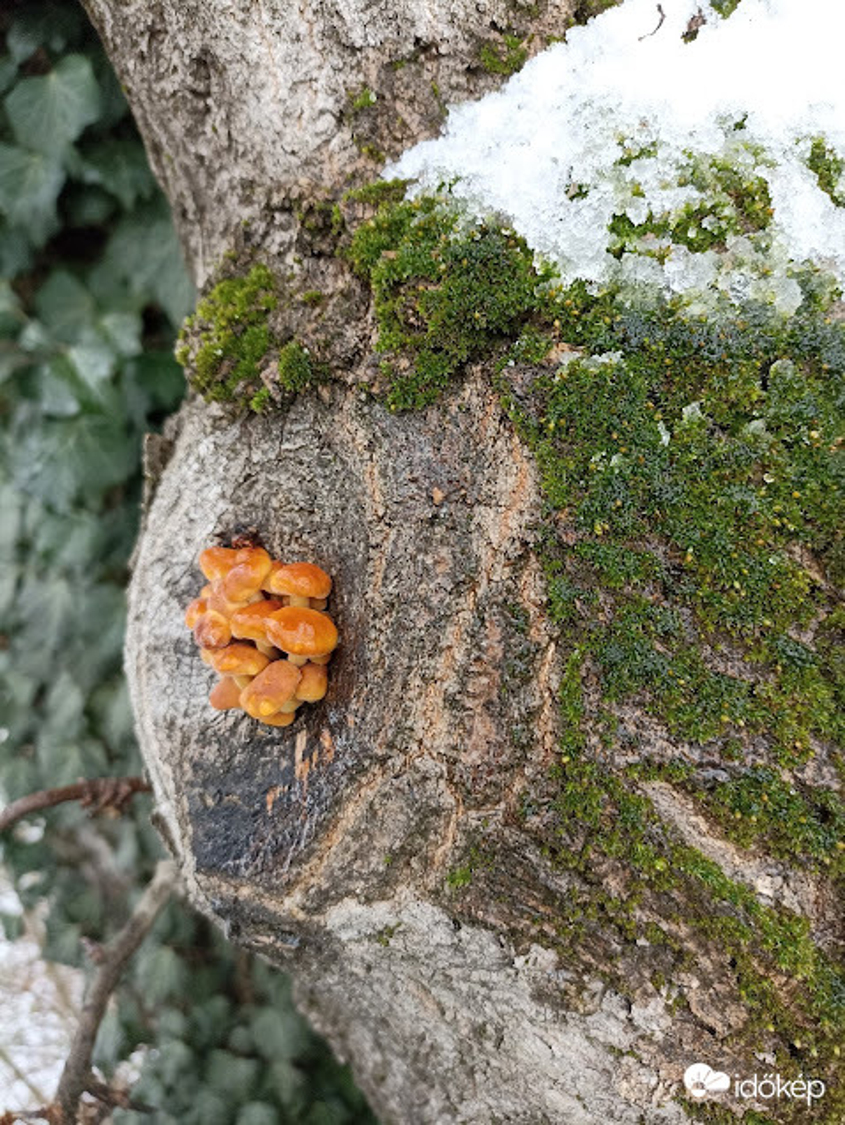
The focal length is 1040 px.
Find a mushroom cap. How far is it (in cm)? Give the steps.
Pixel: (301, 631)
Opposite edges: (267, 624), (336, 640)
Size in pixels = sqrt((336 - 267)**2 + (640 - 624)**2) = 71 px
Actual size ~ 1.8 cm
Depth = focal length * actual size / size in pixels = 1040 * 1.8 / 71 = 26.4 cm
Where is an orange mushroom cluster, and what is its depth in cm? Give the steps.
Pixel: (264, 631)
Opposite edges: (239, 546), (287, 724)
Size in pixels = sqrt((287 - 239)**2 + (724 - 546)**2) = 184 px
Actual size ~ 4.8 cm
Depth = focal length * actual size / size in pixels = 1040 * 4.8 / 184 = 27.1 cm
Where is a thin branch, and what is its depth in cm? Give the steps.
Pixel: (108, 984)
Opposite edges: (62, 1118), (165, 860)
Size in pixels = sqrt((165 - 62)**2 + (1118 - 860)**2) = 278 px
Actual size ~ 10.7 cm
Depth = focal length * actual size / size in pixels = 1040 * 10.7 / 278 = 40.0 cm
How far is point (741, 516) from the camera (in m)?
0.245
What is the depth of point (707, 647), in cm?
24.7
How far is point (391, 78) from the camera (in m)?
0.266
